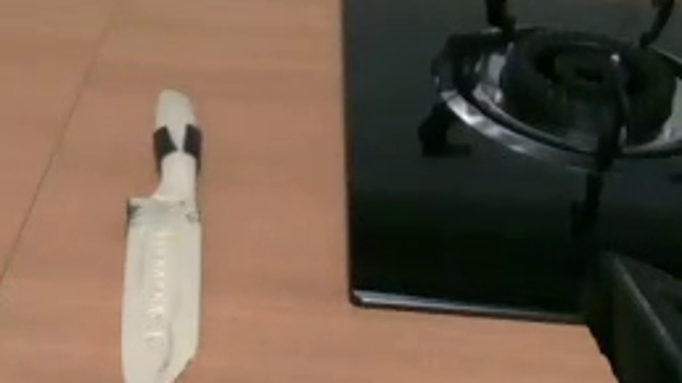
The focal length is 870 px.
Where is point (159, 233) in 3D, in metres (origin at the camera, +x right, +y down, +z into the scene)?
(-0.100, 0.023, 0.463)

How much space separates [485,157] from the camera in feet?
1.89

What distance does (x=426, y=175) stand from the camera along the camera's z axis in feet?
1.81

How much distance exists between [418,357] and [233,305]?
0.10 meters

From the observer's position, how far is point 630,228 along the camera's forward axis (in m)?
0.54

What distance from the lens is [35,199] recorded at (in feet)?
1.62

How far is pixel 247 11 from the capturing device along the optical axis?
698 mm

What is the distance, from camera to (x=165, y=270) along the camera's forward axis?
44.3 cm

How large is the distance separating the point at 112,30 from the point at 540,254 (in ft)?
1.18

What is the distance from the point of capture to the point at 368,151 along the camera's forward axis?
0.56 metres

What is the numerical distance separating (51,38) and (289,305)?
0.32 meters

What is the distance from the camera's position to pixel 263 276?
0.47 meters

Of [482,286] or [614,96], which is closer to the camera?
[482,286]

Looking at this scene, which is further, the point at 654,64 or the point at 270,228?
the point at 654,64

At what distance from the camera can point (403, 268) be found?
0.49 meters

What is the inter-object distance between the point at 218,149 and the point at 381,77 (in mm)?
142

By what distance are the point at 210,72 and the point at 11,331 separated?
269 mm

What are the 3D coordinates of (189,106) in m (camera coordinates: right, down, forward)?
(-0.100, -0.054, 0.560)

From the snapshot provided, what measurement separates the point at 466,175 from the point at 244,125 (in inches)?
5.72

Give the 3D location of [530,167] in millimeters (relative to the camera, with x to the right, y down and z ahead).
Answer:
(115, -13, 575)
